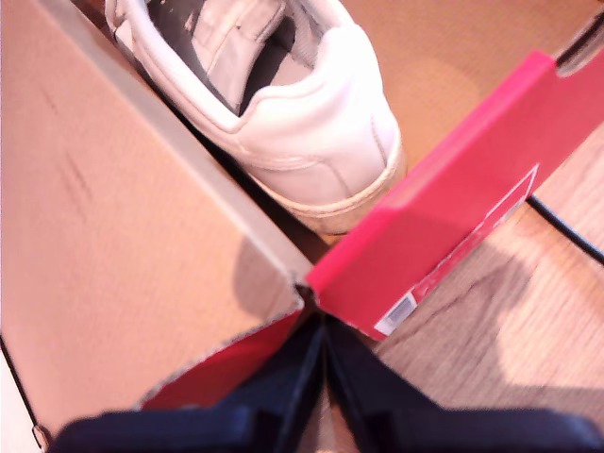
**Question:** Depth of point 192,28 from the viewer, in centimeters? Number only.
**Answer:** 21.2

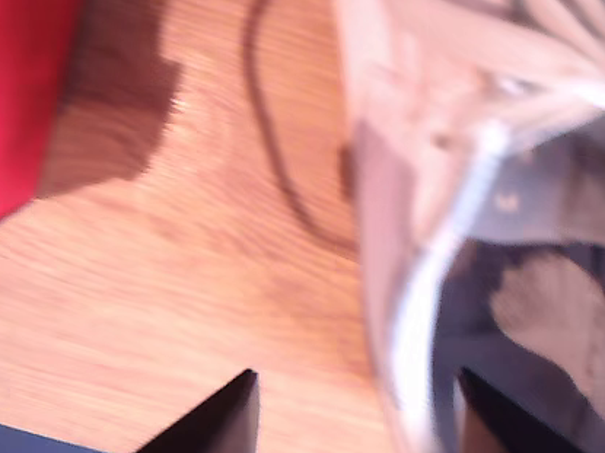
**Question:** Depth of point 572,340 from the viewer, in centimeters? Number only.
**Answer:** 21.7

